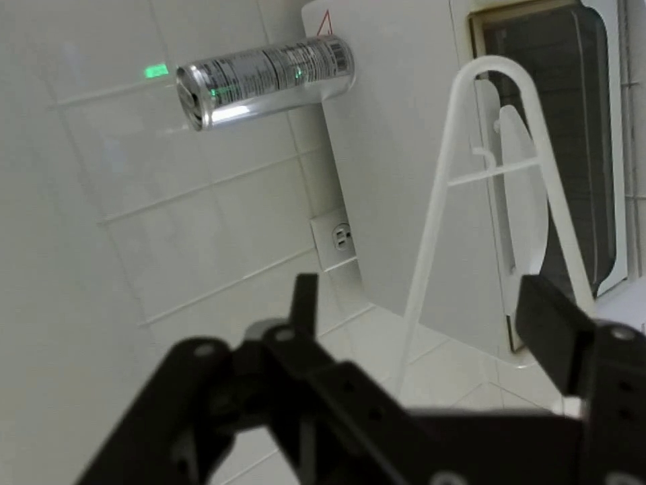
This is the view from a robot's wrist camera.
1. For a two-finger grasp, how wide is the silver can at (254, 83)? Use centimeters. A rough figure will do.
6 cm
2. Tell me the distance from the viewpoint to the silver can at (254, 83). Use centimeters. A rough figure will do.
42 cm
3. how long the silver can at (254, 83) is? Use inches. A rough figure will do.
6 in
